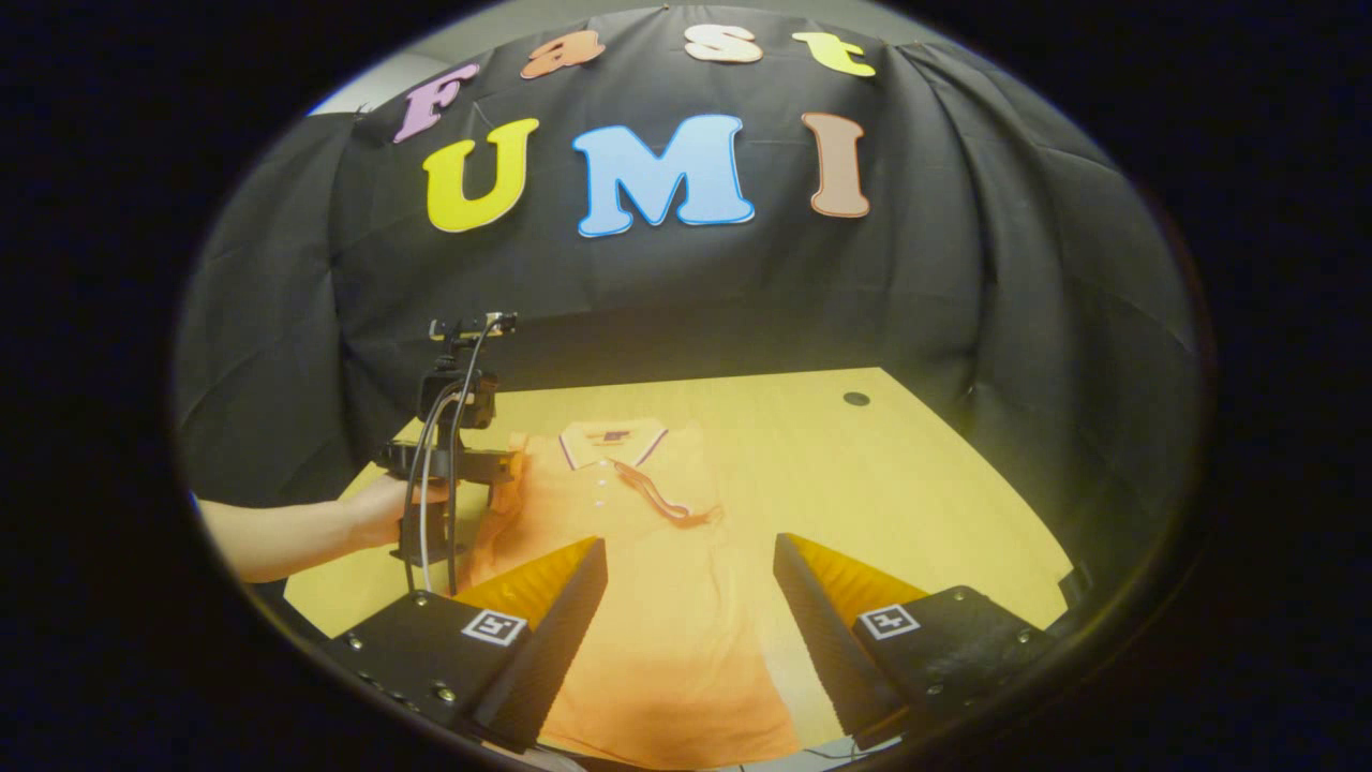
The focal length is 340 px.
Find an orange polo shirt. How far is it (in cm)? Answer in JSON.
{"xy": [688, 639], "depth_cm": 23.4}
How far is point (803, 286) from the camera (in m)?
0.69
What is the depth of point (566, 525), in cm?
36.1
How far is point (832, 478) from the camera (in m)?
0.42
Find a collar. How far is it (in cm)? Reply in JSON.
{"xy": [622, 441], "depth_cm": 52.4}
